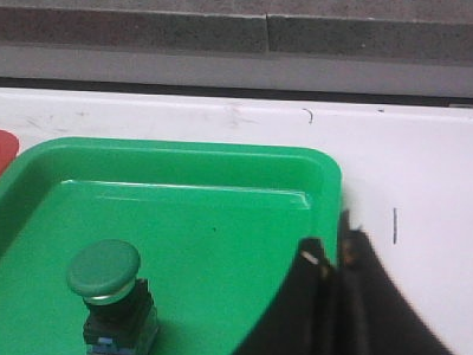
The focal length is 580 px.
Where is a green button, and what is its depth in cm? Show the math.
Pixel: (105, 268)
Endpoints: (70, 265), (135, 274)
Apparent span = √((135 - 70)² + (274 - 265)²) = 66 px
True span ≈ 3.5 cm
Distance from the camera = focal length × true span / apparent span = 580 × 3.5 / 66 = 30.8 cm
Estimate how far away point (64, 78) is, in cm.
61.1
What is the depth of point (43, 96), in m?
0.603
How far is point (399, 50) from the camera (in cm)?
54.1
